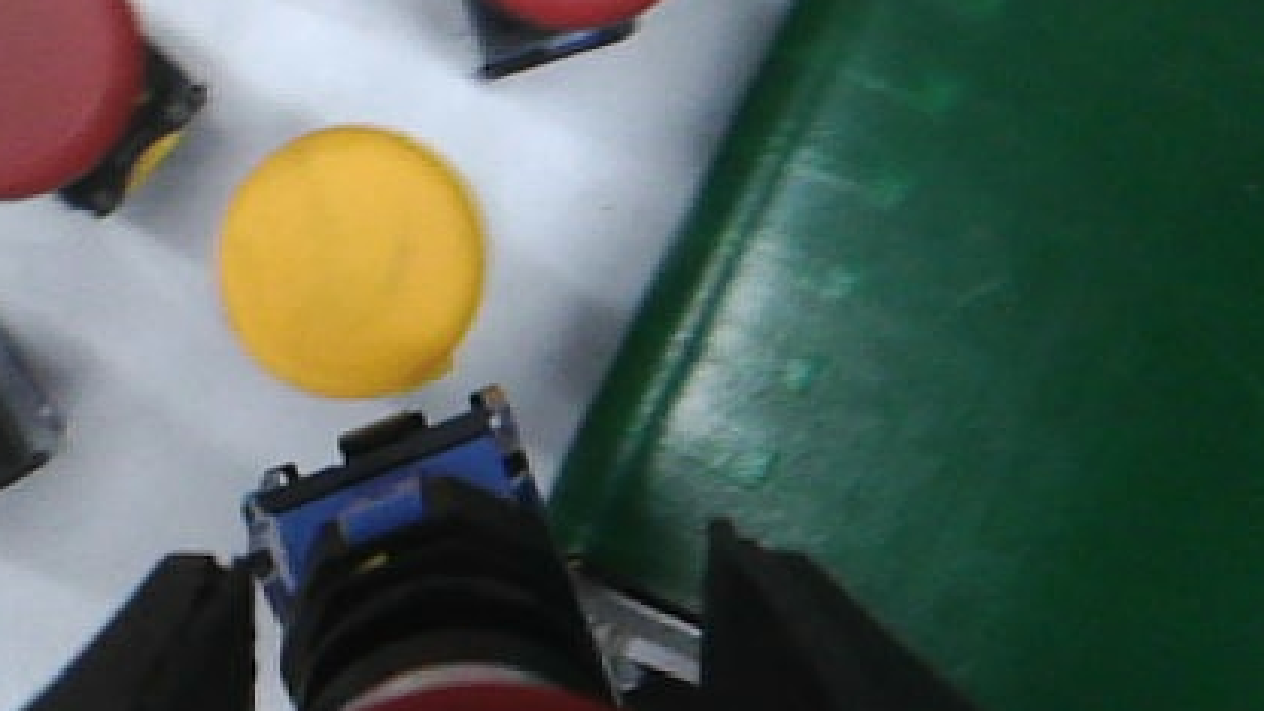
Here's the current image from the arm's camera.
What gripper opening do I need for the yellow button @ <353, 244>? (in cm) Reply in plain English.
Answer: The yellow button @ <353, 244> measures 3.7cm across.
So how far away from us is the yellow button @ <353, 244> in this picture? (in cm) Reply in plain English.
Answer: The range from the camera to the yellow button @ <353, 244> is 20.8cm.
